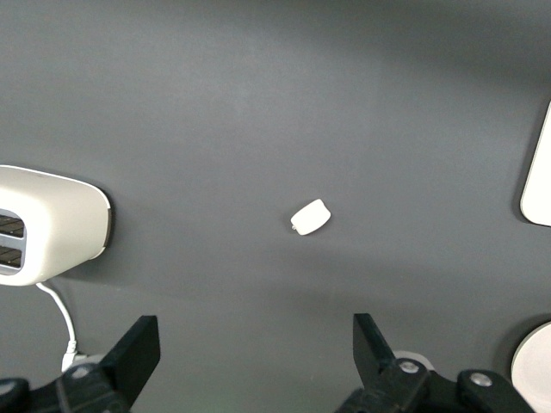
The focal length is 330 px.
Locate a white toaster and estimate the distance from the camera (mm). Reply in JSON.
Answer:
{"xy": [52, 218], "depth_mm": 437}

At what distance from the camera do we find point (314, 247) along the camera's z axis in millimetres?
577

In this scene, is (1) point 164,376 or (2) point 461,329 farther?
(1) point 164,376

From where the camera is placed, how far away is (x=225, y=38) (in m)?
0.528

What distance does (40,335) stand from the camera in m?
0.629

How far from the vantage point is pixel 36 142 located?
22.36 inches

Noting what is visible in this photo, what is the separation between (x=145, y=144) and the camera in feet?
1.840

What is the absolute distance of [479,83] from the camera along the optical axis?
0.522 m

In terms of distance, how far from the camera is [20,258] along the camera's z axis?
452 mm

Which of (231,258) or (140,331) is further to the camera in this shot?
(231,258)

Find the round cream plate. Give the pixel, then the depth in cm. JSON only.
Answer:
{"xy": [535, 368], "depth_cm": 59.1}

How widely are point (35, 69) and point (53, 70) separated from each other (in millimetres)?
30

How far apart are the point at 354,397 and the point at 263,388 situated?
2.013ft

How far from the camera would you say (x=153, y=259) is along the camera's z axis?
0.593 meters

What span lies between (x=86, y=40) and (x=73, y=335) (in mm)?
521

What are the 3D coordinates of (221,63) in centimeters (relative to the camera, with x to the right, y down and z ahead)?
(-9.1, -23.7, 53.5)

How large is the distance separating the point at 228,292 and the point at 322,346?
0.648 feet

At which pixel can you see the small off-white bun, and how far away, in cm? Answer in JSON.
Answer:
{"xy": [310, 215], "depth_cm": 55.5}

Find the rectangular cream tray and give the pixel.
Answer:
[540,172]

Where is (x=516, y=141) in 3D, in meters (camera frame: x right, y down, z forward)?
(0.384, -0.111, 0.534)

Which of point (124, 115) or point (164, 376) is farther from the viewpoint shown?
point (164, 376)
